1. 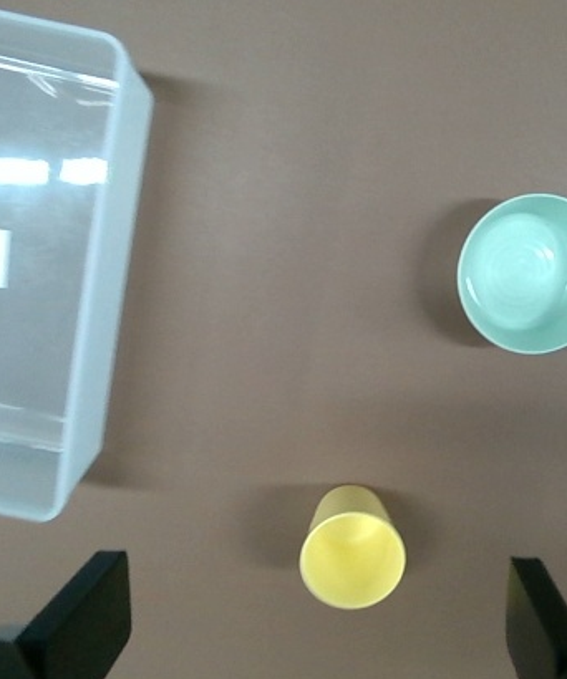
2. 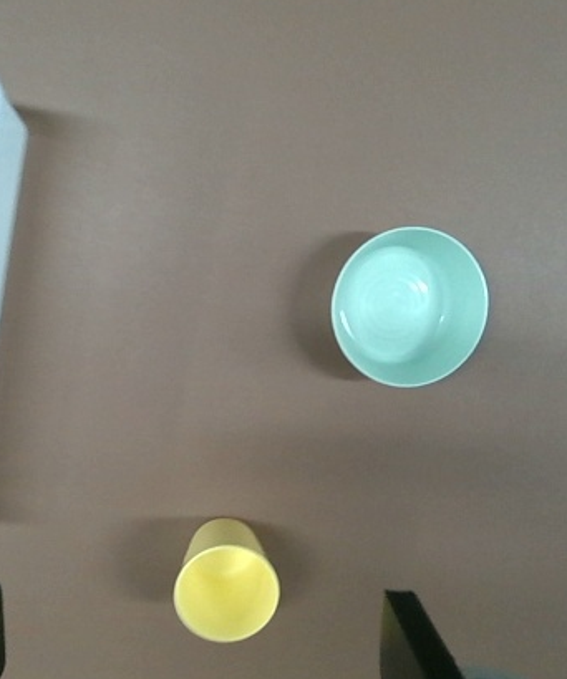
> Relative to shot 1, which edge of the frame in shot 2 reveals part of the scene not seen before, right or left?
right
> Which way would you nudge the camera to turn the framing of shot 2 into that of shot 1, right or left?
left
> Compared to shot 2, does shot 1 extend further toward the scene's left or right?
left
